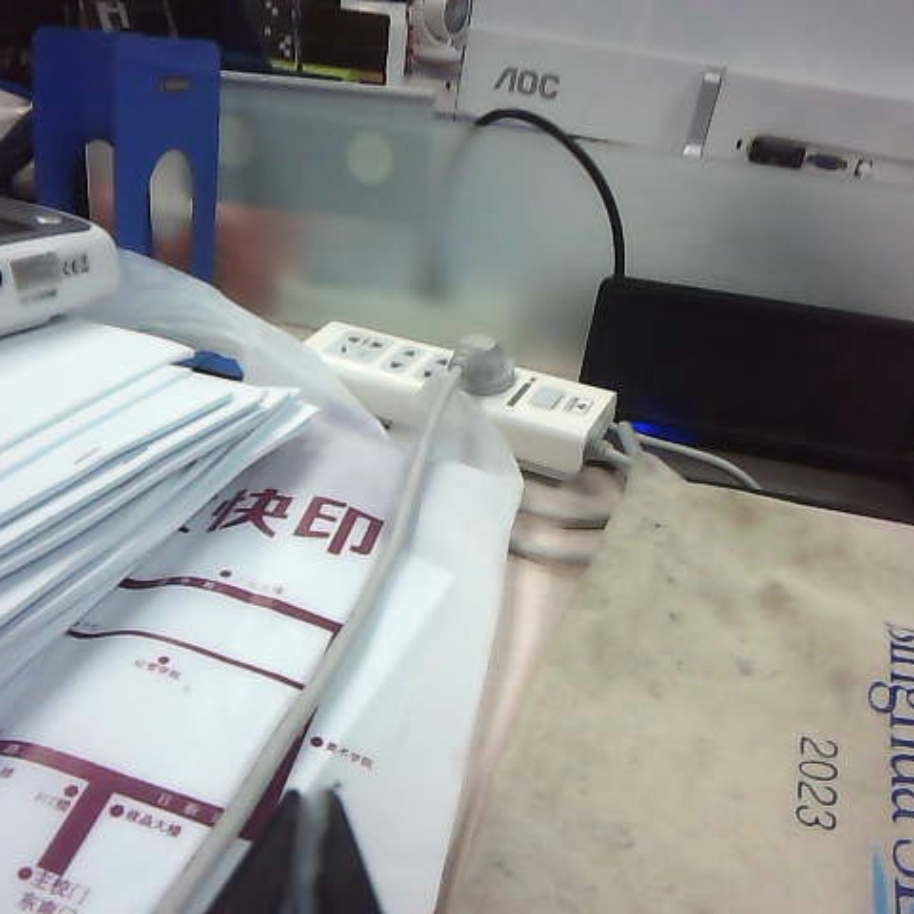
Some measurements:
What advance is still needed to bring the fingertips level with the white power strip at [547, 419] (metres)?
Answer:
0.364 metres ahead.
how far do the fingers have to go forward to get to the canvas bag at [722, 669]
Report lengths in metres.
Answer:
That'd be 0.196 metres.
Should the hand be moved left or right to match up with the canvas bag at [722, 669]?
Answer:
For the canvas bag at [722, 669], it's right.
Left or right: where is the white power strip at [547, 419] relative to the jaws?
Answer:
Looks like right.
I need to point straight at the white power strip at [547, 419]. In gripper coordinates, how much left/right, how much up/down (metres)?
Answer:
Move 0.090 metres to the right and 0.133 metres down.
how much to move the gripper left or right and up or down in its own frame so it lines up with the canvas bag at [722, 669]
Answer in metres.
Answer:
The alignment correction needed for the canvas bag at [722, 669] in the gripper's own frame is 0.136 metres to the right and 0.159 metres down.
